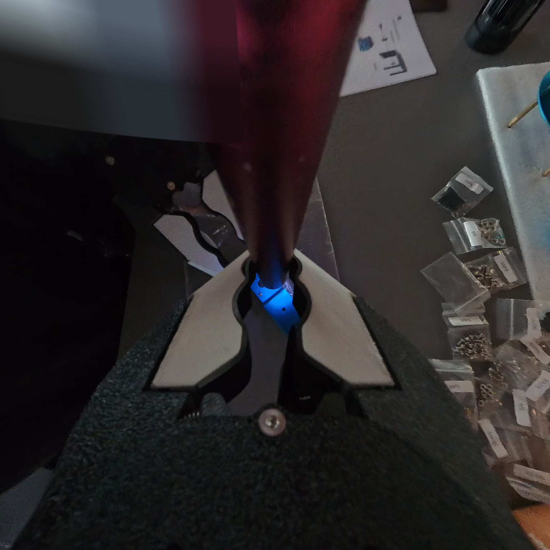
Is the camera closer to the point at (502,155) than to the point at (35,261)? (Y/N)
Answer:
N
Guess how far the point at (61,430) is from the lens. (Unit: cm) Reply in plain English.
Answer:
Roughly 24.8 cm from the viewpoint.
how far the point at (487,495) from the point at (61,430)
(Unit: cm) Reply in plain English.
Answer:
Straight line: 36.0 cm.
Need to know the nearer one: the point at (242,302) or the point at (349,230). Reply in plain English.
Answer:
Pretty sure it's the point at (242,302).
Which one's nearer, the point at (487,495) or the point at (545,438)? Reply in plain English.
Answer:
Should be the point at (487,495).
Between the point at (502,155) and the point at (545,438), what's the distance, in cm? Reply in plain English.
Answer:
Around 29.3 cm.
distance from the point at (242,302) to the point at (35,261), in cm? Reply in plain English.
Answer:
Approximately 20.8 cm.
